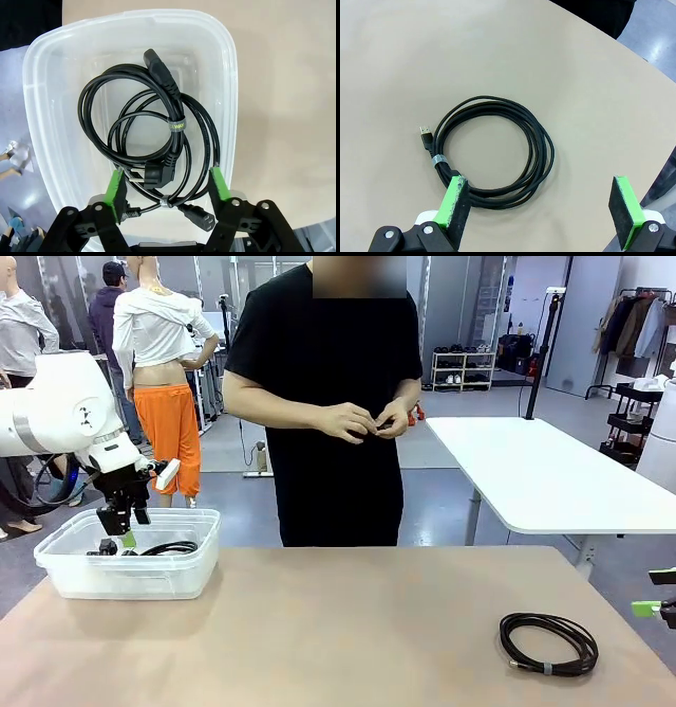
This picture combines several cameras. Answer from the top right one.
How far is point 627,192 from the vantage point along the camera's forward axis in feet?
0.359

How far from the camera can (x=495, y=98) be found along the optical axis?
0.353 m

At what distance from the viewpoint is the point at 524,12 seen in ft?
1.630

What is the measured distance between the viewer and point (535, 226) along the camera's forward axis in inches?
10.86

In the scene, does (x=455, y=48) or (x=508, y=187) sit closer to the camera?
(x=508, y=187)

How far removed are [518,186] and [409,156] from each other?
0.486 ft

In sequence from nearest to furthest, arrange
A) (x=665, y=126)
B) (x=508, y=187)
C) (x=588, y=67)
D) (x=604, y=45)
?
(x=508, y=187)
(x=665, y=126)
(x=588, y=67)
(x=604, y=45)

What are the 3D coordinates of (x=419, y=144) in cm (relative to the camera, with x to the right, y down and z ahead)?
(-12.0, 2.5, 33.0)

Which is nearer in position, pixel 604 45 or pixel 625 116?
pixel 625 116

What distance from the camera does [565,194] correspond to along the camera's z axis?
0.297 meters

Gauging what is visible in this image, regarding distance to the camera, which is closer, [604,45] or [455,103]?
[455,103]

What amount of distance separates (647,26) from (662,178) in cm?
160.1

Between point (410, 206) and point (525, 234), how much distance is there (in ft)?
0.462

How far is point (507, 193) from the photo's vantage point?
0.971 ft

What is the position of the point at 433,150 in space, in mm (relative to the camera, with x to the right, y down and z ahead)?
(-94, 31, 309)

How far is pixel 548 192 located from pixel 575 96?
15.8 centimetres

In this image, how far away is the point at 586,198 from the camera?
0.964 ft

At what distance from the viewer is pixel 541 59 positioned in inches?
16.51

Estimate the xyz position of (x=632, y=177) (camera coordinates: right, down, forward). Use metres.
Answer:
(0.165, 0.070, 0.308)

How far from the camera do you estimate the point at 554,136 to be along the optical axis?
34.1 centimetres

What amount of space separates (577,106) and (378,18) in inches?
18.69

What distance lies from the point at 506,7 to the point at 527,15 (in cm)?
5.3

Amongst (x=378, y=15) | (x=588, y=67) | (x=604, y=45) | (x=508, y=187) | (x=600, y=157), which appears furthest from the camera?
(x=378, y=15)
